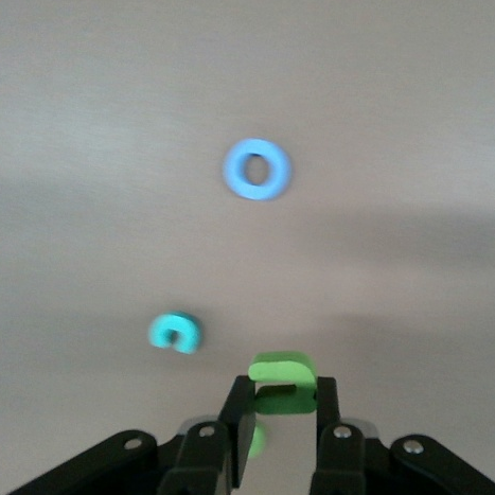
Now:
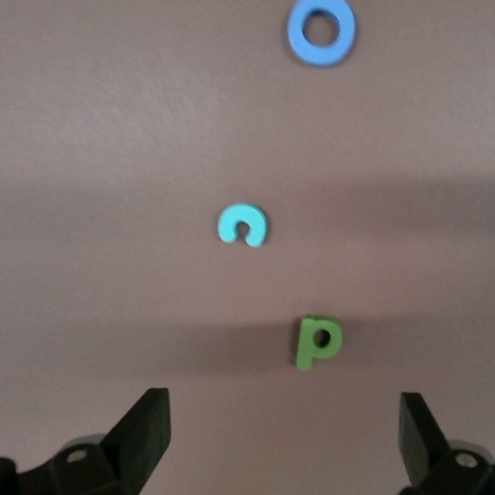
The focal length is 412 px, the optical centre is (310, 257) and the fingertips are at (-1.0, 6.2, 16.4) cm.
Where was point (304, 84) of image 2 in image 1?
[239, 214]
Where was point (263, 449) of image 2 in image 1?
out of view
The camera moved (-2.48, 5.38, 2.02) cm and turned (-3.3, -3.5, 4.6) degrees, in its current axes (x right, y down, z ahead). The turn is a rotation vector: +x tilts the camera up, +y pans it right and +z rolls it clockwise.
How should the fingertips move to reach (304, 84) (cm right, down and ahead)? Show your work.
In image 1: (239, 214)
Lens distortion: small
Without the rotation = (239, 214) rotated by (3.3, 3.5, -4.6) degrees = (260, 195)
Shift in y = 195 - 84 = 111 px
Pixels from centre = 195 - 257 = -62 px
Depth = (focal length × move down - pixels from centre × move ahead) / shift = (412 × 5.38 - (-62) × 2.02) / 111 = (2216.56 - (-125.24)) / 111 = 2341.8 / 111 = 21.1 cm
Right of the camera = (x - centre x) × depth / focal length = (304 - 310) × 21.1 / 412 = -0.3 cm
Down from the camera = (y - centre y) × depth / focal length = (84 - 257) × 21.1 / 412 = -8.9 cm
Offset = (right, down, depth) - fingertips = (-0.3, -8.9, 21.1) - (-1.0, 6.2, 16.4) = (0.7, -15.1, 4.7) cm
Would the fingertips close on that exact spot? no
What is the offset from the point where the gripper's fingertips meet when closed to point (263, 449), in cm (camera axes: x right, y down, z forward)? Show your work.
In image 1: out of view, so can't triangulate
Depth by eye ≈ 26.1 cm
Right of the camera = (x - centre x) × depth / focal length = (263 - 310) × 26.1 / 412 = -3.0 cm
Down from the camera = (y - centre y) × depth / focal length = (449 - 257) × 26.1 / 412 = 12.2 cm
Offset = (right, down, depth) - fingertips = (-3.0, 12.2, 26.1) - (-1.0, 6.2, 16.4) = (-2.0, 6.0, 9.7) cm
Would the fingertips close on that exact spot? no
